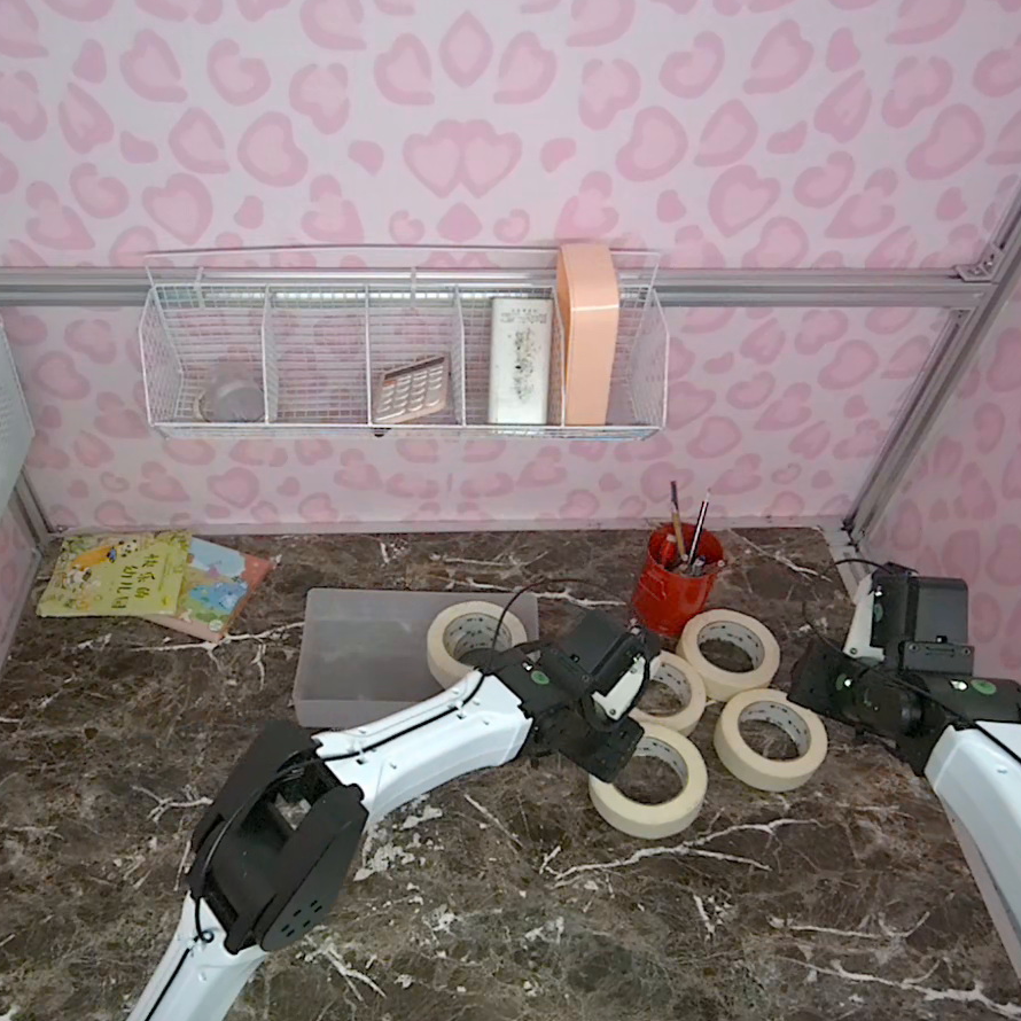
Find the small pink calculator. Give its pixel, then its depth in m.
(405, 390), 0.968 m
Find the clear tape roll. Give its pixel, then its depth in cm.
(233, 390), 95.1 cm
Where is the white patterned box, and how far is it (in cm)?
(519, 329), 93.9 cm
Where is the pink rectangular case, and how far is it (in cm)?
(587, 275), 83.1 cm
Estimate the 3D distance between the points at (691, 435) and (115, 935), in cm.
92.9
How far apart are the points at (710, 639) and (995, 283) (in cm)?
50.5
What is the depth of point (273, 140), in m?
0.88
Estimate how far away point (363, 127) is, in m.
0.86
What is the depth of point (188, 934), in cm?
59.0
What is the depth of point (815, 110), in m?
0.86
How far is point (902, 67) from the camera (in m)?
0.82
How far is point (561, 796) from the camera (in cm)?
97.1
